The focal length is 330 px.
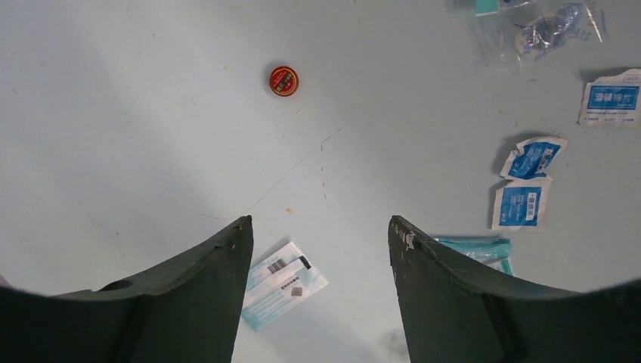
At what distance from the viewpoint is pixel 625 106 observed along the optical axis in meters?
0.280

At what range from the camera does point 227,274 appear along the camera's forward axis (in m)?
0.108

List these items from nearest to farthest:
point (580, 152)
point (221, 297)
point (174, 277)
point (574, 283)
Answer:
1. point (174, 277)
2. point (221, 297)
3. point (580, 152)
4. point (574, 283)

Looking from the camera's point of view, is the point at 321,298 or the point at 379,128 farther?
the point at 321,298

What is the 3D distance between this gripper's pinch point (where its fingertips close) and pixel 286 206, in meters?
0.172

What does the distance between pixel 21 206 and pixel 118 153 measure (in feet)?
0.415

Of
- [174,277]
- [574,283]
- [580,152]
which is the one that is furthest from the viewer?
[574,283]

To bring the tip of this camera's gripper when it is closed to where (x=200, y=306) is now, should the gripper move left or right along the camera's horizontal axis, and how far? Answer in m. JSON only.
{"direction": "left", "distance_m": 0.031}

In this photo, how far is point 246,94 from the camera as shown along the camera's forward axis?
0.974ft

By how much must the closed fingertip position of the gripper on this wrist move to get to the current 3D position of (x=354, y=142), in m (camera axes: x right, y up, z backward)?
(0.030, 0.056, -0.152)

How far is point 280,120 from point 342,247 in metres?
0.137

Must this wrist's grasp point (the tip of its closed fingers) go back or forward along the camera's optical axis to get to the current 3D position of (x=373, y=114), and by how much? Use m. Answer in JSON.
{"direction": "forward", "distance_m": 0.145}

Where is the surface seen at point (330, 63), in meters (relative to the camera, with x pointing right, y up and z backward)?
(0.007, 0.105, -0.287)

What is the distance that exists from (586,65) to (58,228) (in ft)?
1.735

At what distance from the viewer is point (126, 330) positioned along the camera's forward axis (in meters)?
0.054

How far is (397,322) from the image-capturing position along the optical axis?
1.111ft

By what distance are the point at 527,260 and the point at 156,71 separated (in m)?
0.396

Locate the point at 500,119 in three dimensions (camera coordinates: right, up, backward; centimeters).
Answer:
(15.8, 5.6, -28.9)

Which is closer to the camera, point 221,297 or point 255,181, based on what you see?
point 221,297

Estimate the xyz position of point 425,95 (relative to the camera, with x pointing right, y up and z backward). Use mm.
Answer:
(91, 77, -288)

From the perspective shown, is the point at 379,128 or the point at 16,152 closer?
the point at 379,128

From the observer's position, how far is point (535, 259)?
31.5cm

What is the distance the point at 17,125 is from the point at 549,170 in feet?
1.675

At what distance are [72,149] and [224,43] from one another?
186mm

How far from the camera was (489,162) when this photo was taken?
29.8 cm

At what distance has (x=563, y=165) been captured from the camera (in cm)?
29.4

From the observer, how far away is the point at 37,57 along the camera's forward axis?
0.301 m
